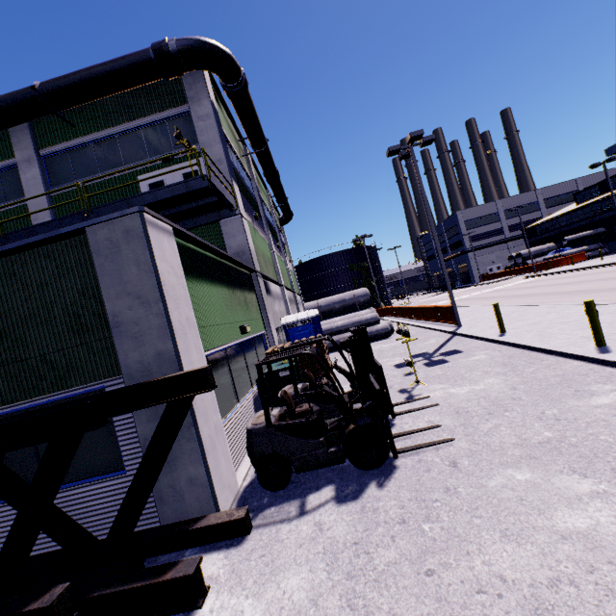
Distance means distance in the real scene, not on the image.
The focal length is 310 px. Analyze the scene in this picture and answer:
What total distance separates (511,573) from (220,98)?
20.2 meters

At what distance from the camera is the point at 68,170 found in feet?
44.8

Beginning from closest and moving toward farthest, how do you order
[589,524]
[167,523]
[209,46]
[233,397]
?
[589,524]
[167,523]
[233,397]
[209,46]

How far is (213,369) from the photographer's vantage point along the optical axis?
6816mm

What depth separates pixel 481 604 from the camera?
8.80ft

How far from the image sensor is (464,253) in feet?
204

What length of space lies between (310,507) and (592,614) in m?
3.19

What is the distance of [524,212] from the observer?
6228 cm

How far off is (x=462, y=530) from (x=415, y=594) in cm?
96

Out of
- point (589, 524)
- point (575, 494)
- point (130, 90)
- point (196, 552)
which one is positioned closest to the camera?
point (589, 524)

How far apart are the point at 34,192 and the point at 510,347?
19947 mm

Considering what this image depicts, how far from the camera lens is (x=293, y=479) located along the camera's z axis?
558 centimetres

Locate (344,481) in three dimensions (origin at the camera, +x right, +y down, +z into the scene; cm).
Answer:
(60, 287, 509)

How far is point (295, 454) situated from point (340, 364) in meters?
10.0

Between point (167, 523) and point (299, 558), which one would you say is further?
point (167, 523)

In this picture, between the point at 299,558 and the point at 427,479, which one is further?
the point at 427,479

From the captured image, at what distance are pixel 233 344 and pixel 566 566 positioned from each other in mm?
7071

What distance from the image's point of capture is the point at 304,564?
3.62 metres

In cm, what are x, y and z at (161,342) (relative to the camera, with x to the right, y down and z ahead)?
(-229, 53, 481)

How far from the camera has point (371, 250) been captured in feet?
186

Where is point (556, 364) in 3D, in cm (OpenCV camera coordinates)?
(625, 141, 773)

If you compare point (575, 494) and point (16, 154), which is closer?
point (575, 494)

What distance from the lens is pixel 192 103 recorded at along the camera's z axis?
13.0 meters
